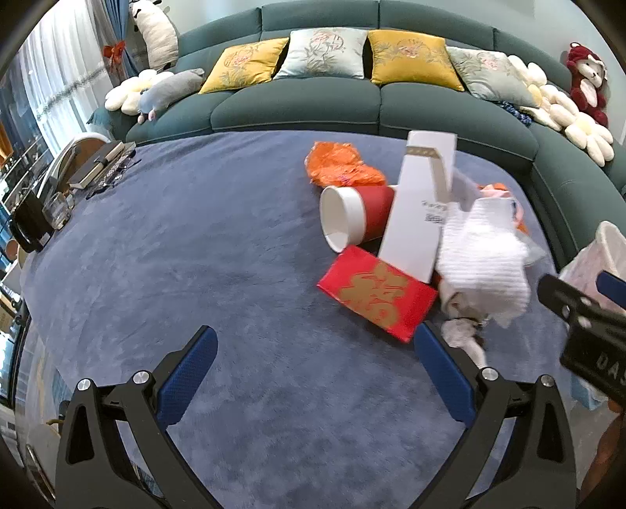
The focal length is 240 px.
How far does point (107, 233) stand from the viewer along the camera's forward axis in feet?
1.049

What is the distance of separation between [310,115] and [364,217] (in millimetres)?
748

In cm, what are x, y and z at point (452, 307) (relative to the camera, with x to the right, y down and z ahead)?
(12.1, 4.7, 18.2)

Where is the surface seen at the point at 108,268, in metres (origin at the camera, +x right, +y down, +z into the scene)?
(-0.316, 0.022, 0.271)

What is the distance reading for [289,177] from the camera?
1.137 feet

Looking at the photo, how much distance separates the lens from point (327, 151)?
327 millimetres

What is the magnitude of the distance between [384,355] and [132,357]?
0.858 ft

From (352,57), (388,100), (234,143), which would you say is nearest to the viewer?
(234,143)

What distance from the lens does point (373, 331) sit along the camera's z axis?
20.2cm

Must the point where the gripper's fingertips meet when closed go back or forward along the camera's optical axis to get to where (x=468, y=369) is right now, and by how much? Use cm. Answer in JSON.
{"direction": "back", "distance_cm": 6.2}

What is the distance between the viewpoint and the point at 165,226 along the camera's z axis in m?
0.309

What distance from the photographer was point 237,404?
0.169 m

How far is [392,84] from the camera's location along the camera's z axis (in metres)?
0.804

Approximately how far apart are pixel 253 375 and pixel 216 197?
260 mm

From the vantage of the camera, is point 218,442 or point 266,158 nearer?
point 218,442

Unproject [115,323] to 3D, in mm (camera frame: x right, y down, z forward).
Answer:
(-249, 87, 216)

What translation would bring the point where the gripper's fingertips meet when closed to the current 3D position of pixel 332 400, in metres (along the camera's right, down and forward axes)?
(0.016, 0.083, 0.038)

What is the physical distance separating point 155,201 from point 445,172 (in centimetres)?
43.3

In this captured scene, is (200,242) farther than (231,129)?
No

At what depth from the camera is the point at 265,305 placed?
226 millimetres

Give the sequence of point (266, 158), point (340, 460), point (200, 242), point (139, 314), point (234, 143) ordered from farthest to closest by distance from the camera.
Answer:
point (234, 143) > point (266, 158) > point (200, 242) > point (139, 314) > point (340, 460)

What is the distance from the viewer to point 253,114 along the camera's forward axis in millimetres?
818

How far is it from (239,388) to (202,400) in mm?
39

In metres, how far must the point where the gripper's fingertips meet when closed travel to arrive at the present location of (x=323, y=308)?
0.091

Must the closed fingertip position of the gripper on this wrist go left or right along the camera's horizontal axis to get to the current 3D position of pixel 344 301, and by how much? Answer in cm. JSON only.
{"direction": "right", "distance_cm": 2.5}

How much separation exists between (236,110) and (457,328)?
1030 mm

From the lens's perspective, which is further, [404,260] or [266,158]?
[266,158]
